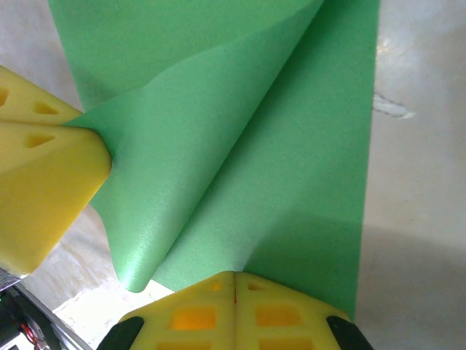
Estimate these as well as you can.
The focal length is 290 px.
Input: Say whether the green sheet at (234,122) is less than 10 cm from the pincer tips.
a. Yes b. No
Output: a
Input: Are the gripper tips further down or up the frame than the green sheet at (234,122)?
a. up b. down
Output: b
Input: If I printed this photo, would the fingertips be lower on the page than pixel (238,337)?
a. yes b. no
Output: b
